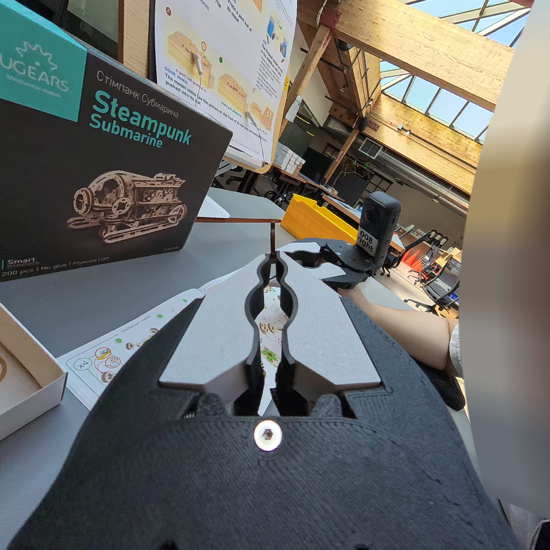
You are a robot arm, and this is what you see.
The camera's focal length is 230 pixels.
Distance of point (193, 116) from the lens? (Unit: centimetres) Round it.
21 cm
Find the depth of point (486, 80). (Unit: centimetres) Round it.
311 cm
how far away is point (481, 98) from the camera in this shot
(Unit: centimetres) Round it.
319 cm
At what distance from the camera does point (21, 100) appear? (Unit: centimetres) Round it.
12 cm
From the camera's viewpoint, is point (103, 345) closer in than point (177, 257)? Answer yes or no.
Yes
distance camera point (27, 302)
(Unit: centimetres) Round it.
17 cm
